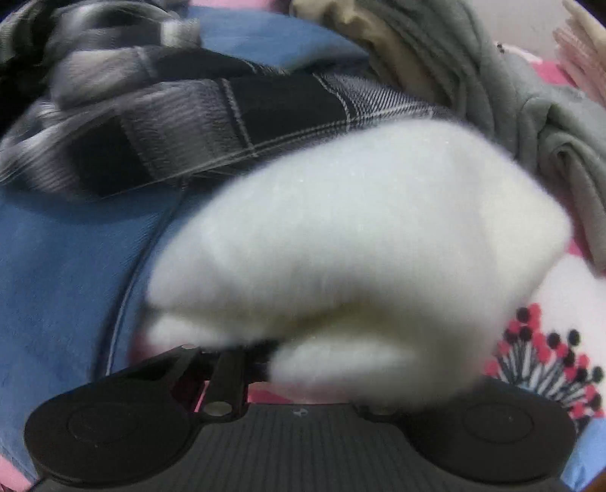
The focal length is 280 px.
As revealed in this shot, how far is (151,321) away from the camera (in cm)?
8.2

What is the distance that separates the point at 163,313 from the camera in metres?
0.08

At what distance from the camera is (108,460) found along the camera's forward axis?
31 mm

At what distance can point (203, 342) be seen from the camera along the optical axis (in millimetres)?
81

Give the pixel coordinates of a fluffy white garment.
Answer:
(360, 235)

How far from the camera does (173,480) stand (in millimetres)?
31
